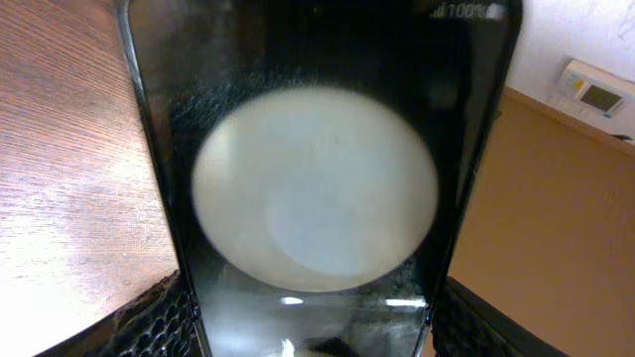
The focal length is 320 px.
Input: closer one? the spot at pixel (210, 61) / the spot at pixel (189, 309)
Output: spot at pixel (210, 61)
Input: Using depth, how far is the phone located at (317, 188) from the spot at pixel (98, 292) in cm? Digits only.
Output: 32.6
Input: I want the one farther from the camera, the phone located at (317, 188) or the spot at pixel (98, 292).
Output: spot at pixel (98, 292)
